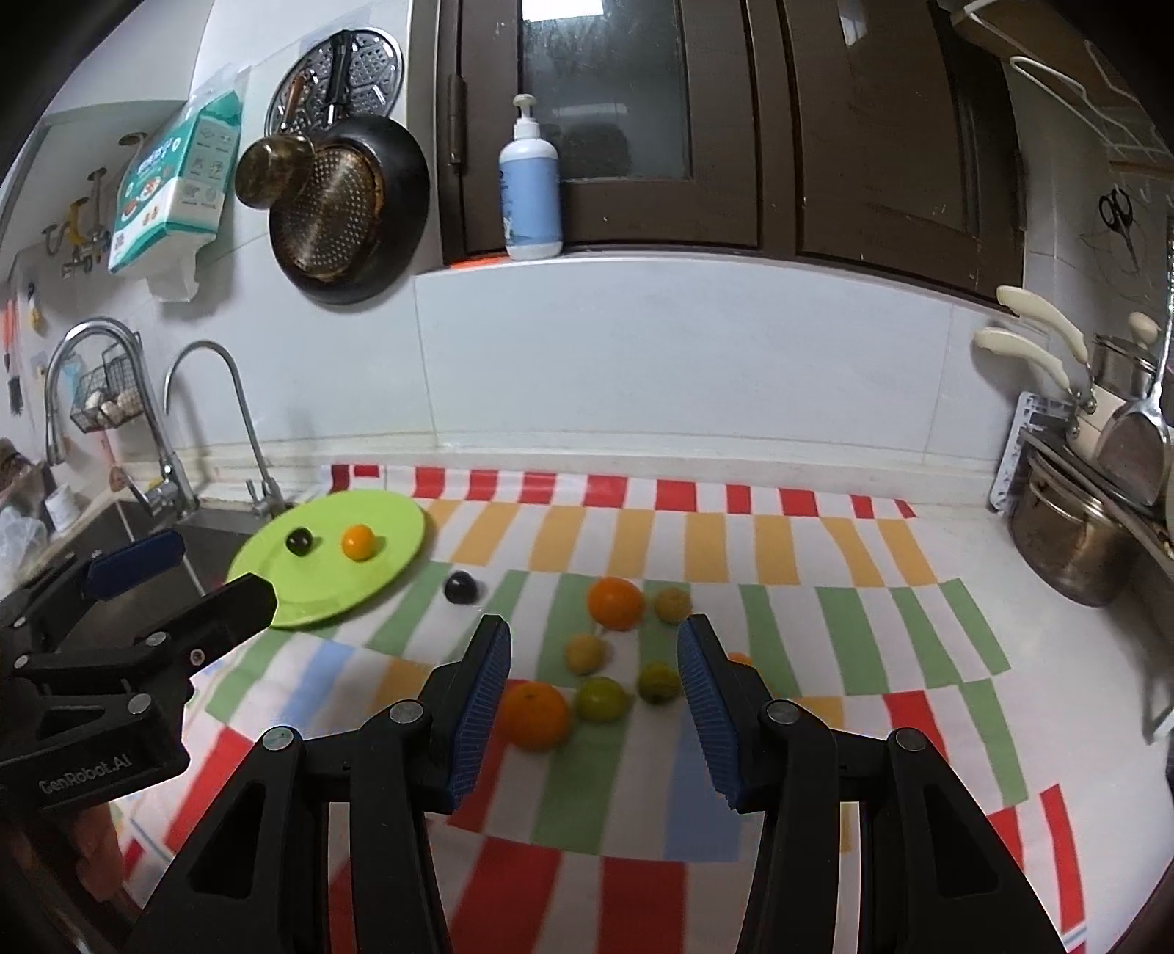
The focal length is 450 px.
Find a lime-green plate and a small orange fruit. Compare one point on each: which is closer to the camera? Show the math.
Lime-green plate: at (320, 584), depth ~ 36.1 cm
Small orange fruit: at (613, 601), depth ~ 30.6 cm
Depths: 30.6 < 36.1
Closer: small orange fruit
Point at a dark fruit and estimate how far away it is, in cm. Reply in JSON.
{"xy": [458, 588], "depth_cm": 34.0}
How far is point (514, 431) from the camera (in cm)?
49.8
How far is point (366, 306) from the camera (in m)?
0.435
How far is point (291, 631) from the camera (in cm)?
31.1
